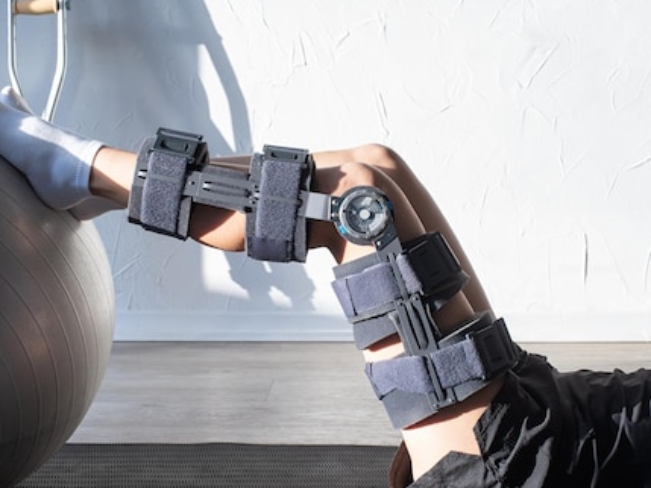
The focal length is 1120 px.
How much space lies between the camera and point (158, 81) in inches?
141

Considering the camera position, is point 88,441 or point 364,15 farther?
point 364,15

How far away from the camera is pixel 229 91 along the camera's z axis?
3580mm

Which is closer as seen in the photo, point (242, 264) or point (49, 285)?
point (49, 285)

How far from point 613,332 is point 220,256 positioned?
1.28 meters

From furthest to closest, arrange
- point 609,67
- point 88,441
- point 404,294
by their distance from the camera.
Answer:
point 609,67, point 88,441, point 404,294

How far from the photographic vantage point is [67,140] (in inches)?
70.6

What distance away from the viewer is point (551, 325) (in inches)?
141

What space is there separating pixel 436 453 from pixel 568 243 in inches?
76.6

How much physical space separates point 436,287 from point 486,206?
1.91 meters

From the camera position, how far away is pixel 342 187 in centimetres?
171

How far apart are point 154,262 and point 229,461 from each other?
1.63 m

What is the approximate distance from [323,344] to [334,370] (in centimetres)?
36

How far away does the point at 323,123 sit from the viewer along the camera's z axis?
3.56 m

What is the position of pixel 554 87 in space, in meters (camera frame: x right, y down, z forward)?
(0.71, -0.49, 3.50)

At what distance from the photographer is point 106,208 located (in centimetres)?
188

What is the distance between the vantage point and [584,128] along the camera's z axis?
351 centimetres

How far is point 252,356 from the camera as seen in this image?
3.43 meters

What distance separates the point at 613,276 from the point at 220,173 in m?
2.14

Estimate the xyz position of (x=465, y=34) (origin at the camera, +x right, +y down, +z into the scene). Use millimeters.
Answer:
(434, -654, 3497)

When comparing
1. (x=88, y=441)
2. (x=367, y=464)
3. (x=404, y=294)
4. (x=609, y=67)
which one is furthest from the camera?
(x=609, y=67)

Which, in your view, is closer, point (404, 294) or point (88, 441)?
point (404, 294)

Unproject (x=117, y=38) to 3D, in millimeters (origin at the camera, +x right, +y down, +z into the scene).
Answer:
(-665, -657, 3574)
